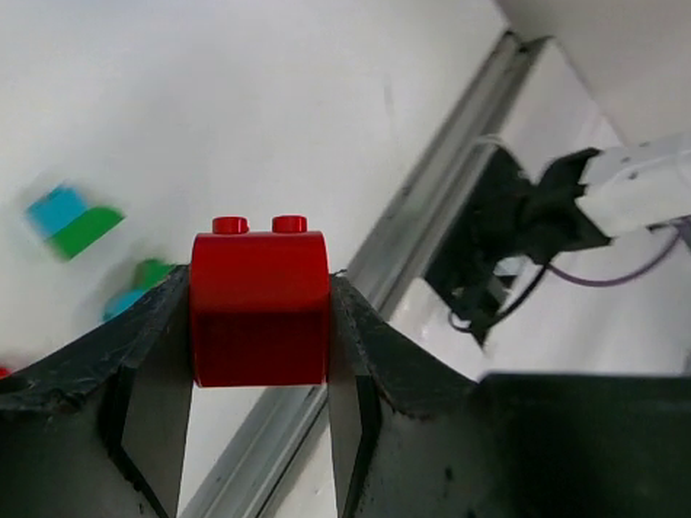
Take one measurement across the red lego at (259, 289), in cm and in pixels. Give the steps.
Physical span ≈ 3.7 cm
Edge pixels: (258, 234), (261, 385)
Span in pixels = √((261 − 258)² + (385 − 234)²) = 151 px
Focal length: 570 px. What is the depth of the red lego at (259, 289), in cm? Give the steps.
Depth = focal length × physical span ÷ span in pixels = 570 × 3.7 ÷ 151 = 14.0 cm
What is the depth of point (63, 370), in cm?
8.2
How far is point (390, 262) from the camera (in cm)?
56.6
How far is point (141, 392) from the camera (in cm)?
9.1
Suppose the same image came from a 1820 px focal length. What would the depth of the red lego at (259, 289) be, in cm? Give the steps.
Depth = focal length × physical span ÷ span in pixels = 1820 × 3.7 ÷ 151 = 44.6 cm
